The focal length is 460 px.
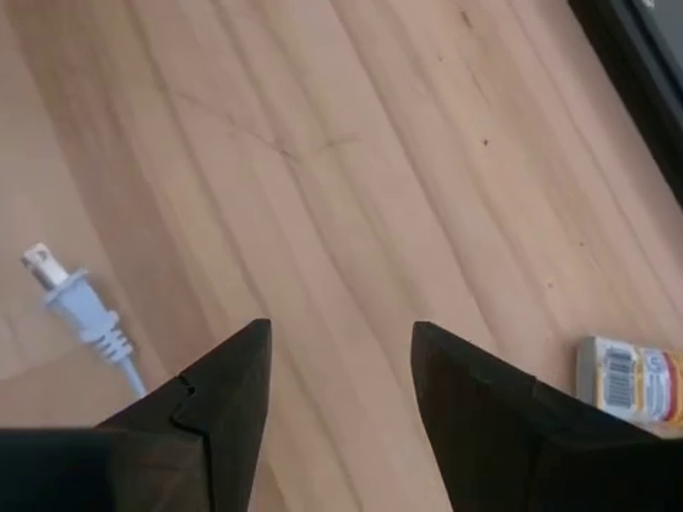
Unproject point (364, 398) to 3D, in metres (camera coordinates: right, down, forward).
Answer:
(0.010, 0.062, 0.200)

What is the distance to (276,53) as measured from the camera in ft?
0.724

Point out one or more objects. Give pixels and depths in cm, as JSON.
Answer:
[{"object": "white plug", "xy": [66, 302], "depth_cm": 16.5}]

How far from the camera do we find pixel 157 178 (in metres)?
0.196

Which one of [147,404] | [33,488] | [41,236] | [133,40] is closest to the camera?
[33,488]

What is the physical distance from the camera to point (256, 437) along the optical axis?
8.9cm

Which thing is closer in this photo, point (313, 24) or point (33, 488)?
point (33, 488)

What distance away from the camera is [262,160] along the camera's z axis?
0.686 feet

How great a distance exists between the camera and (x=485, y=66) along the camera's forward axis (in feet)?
0.812

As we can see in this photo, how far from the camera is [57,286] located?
0.536ft

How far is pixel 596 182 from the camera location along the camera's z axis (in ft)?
0.820

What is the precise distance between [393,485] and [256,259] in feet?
0.368

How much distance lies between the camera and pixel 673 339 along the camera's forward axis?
0.796ft

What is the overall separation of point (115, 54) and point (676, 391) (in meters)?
0.291

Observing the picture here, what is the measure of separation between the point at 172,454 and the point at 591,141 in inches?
10.59

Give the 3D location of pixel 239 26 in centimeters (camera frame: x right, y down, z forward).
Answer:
(-4.9, -11.0, 21.9)

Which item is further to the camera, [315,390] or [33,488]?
[315,390]

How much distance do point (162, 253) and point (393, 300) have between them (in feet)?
0.339
